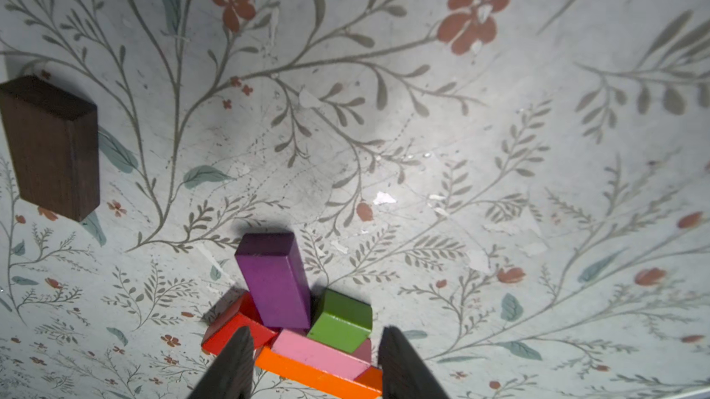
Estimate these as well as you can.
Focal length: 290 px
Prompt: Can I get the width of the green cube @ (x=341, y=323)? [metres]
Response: About 0.033 m, judging by the image.

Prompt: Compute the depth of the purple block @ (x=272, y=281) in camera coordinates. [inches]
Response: Looks like 5.8 in.

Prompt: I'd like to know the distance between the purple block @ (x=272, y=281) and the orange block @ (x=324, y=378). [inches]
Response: That's roughly 4.0 in.

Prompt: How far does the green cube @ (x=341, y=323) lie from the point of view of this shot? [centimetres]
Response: Around 16.0 cm.

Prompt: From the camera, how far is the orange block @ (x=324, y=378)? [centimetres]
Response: Close to 20.1 cm.

